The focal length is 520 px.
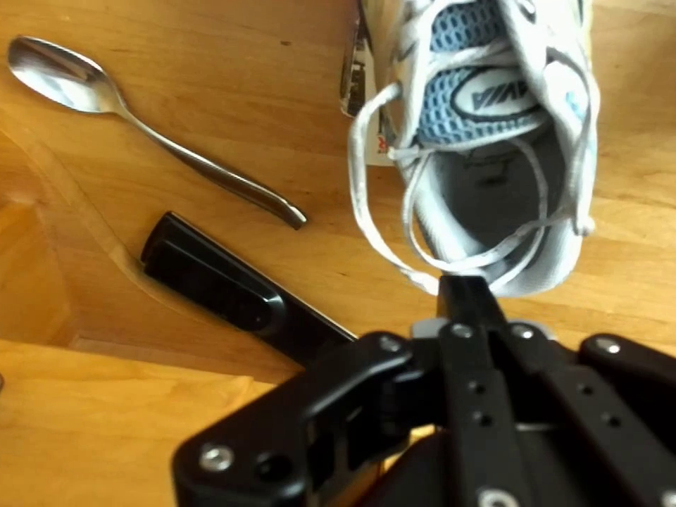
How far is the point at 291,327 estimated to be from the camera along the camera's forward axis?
0.413m

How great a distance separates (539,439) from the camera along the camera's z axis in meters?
0.091

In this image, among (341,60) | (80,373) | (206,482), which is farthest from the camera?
(341,60)

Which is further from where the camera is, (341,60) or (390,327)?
(390,327)

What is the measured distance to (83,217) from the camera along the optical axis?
39.8 centimetres

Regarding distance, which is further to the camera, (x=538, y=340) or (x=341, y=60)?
(x=341, y=60)

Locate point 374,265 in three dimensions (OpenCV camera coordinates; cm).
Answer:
(2.8, 0.9, 39.8)

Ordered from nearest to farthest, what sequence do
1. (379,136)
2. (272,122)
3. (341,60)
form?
(379,136), (341,60), (272,122)

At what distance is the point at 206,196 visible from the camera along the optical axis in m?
0.385

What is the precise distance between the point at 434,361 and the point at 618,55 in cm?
25.5

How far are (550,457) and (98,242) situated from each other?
1.282ft

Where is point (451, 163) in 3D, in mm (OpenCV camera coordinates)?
(46, -36, 206)

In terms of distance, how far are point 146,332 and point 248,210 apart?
15.8 centimetres

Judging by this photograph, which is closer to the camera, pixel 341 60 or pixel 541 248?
pixel 541 248

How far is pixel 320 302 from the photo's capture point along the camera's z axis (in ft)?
1.406

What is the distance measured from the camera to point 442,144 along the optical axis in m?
0.172

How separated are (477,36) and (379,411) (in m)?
0.119

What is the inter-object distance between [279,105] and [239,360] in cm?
23.1

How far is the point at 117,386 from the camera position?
0.242 m

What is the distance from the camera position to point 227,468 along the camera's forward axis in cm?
8.4

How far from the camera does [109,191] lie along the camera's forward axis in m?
0.396

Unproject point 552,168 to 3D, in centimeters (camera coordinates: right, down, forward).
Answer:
(7.9, -3.1, 18.6)

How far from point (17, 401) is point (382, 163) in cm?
21.3
